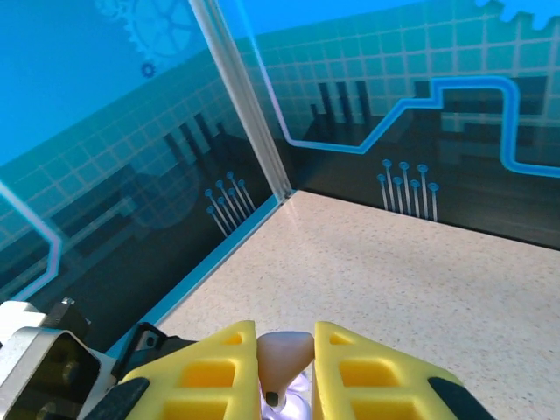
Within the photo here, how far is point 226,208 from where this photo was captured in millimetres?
881

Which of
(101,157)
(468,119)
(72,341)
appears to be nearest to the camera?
(72,341)

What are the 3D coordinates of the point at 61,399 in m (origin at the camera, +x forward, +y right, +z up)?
(0.148, -0.096, -0.081)

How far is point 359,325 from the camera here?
22.64 inches

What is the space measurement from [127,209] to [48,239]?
0.484 ft

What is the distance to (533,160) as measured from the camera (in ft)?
1.64

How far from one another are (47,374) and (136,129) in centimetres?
62.0

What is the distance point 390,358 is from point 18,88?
68.4 cm

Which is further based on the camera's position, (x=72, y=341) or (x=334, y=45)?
(x=334, y=45)

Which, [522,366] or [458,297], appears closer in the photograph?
[522,366]

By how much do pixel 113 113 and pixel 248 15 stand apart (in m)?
0.33

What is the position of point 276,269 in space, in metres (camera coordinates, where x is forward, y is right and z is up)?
(0.739, -0.009, -0.121)

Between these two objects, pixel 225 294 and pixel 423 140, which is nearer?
pixel 423 140

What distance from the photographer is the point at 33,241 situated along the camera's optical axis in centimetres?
59.9

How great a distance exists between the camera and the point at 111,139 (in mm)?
653

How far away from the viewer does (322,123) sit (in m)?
0.74

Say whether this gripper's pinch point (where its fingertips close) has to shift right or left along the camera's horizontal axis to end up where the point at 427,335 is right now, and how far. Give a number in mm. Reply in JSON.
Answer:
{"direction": "right", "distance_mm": 223}

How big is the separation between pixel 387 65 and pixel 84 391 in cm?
57.9

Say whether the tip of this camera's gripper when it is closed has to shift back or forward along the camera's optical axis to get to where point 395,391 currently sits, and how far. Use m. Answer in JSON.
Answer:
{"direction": "back", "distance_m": 0.035}

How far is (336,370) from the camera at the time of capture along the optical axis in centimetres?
6.6

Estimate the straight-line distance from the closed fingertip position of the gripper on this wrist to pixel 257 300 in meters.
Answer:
0.62

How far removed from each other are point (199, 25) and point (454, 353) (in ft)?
2.54

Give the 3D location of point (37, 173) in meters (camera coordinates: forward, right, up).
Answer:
(0.581, -0.418, 0.068)

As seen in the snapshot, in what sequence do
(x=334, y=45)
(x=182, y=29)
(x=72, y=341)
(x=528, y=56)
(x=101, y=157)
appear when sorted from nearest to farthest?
(x=72, y=341)
(x=528, y=56)
(x=334, y=45)
(x=101, y=157)
(x=182, y=29)

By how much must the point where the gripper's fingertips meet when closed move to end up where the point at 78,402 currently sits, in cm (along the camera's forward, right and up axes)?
(6.6, -9.6, -5.4)

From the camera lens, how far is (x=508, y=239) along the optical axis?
0.61 meters

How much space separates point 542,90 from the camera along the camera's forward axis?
440mm
